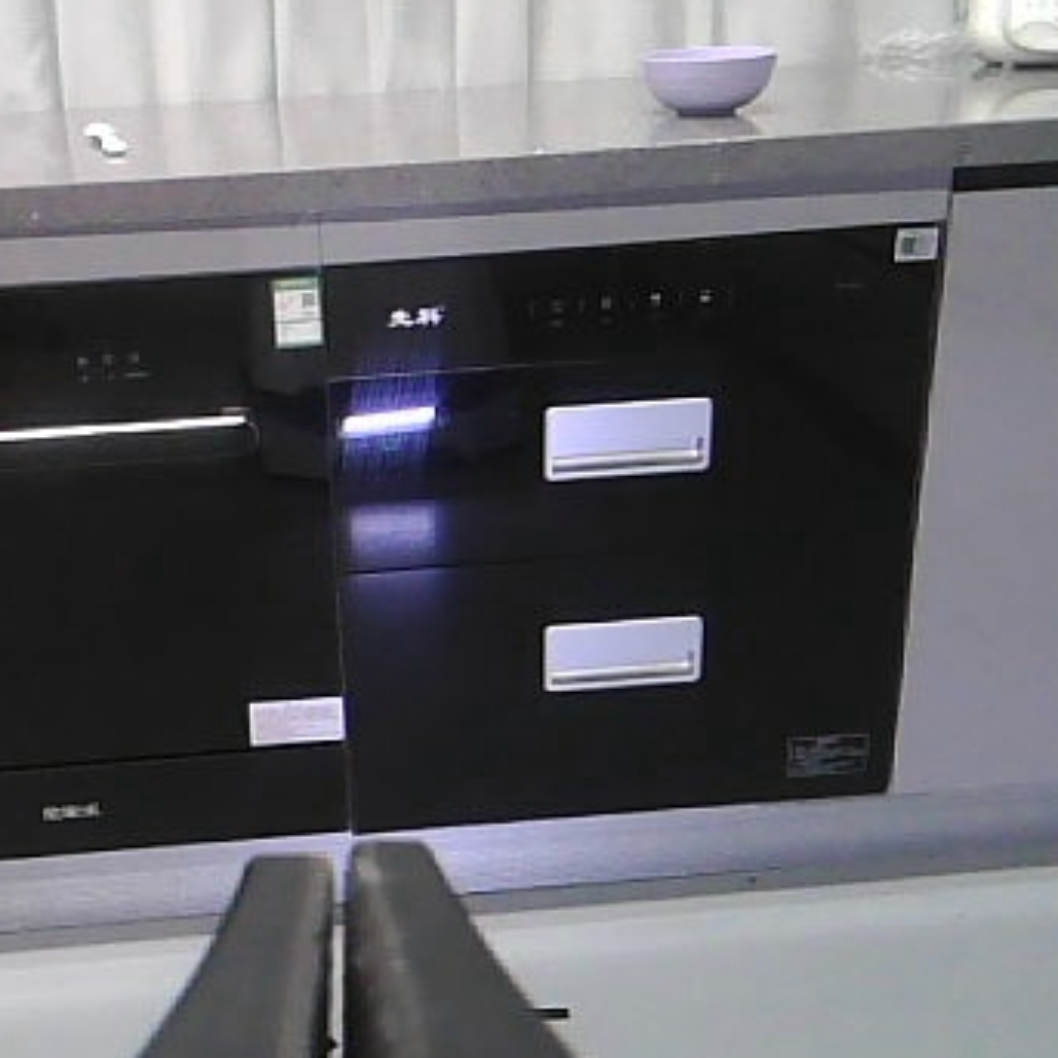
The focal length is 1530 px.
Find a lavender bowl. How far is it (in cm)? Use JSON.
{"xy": [710, 75], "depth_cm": 148.1}
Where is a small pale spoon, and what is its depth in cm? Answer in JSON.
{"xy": [106, 140], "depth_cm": 156.7}
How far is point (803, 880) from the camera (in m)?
1.706
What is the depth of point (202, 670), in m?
1.556
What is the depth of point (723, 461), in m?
1.507
